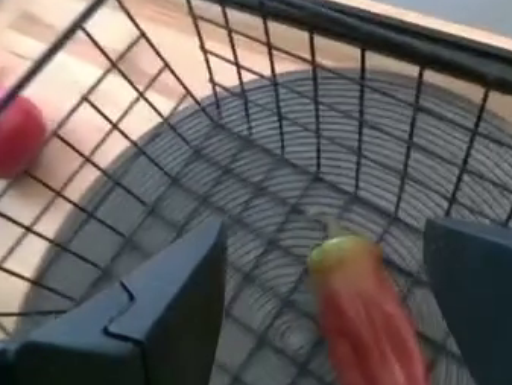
After a left-right mirror of this image, would the part of the basket @ (342, 149) sit in the left or right half?
left

Drag the basket @ (342, 149) horizontally toward the nearest side edge of the frame. Which of its sides is at the back, right or left?
left

